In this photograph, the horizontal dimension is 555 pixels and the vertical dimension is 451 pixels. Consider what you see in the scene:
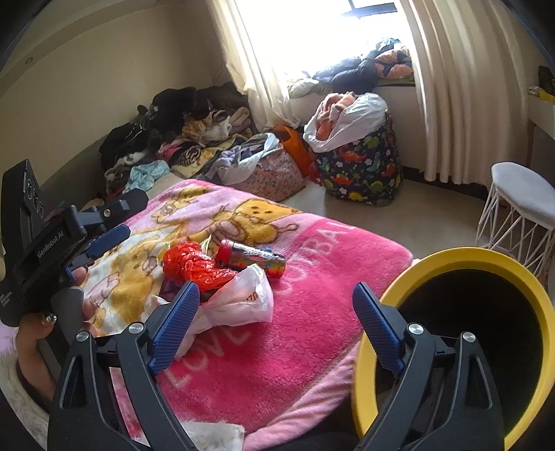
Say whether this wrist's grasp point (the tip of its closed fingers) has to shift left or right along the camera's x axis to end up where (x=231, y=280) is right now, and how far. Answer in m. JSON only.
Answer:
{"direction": "left", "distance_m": 0.050}

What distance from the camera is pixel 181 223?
1.692 ft

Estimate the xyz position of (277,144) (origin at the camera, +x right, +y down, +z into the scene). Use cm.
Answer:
(1.0, -59.4, 143.9)

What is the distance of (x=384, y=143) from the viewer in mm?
925

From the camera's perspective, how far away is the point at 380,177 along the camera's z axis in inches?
39.79

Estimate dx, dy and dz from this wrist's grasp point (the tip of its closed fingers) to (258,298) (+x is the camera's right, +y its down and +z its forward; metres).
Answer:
(-0.019, 0.034, 0.074)

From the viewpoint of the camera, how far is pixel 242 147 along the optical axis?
1477 millimetres

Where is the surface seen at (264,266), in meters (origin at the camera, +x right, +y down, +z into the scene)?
(-0.015, 0.051, 0.276)

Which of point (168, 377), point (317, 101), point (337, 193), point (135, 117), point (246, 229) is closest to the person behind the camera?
point (168, 377)

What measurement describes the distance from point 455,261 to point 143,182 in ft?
4.777

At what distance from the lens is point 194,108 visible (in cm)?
137.6

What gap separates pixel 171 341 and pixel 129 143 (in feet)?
6.126

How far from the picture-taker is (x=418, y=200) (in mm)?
1047

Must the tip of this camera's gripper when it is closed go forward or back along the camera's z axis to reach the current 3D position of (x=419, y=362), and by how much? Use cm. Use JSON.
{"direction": "back", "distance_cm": 7.9}

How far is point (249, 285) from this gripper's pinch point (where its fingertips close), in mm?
99

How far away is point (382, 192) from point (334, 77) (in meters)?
0.839

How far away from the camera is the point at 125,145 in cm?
133.0

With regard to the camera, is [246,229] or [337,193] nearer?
[246,229]

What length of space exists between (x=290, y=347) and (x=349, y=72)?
56.91 inches

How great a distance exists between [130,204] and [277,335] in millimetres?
197

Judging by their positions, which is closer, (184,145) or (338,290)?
(338,290)

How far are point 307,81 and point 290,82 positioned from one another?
188 mm

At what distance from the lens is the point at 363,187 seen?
1080 millimetres

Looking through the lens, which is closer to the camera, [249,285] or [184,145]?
[249,285]

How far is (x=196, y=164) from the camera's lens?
5.108ft

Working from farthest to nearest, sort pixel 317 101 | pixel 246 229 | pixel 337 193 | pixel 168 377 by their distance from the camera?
pixel 317 101 → pixel 337 193 → pixel 246 229 → pixel 168 377

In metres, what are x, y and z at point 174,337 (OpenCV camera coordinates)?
(-0.047, 0.051, 0.081)
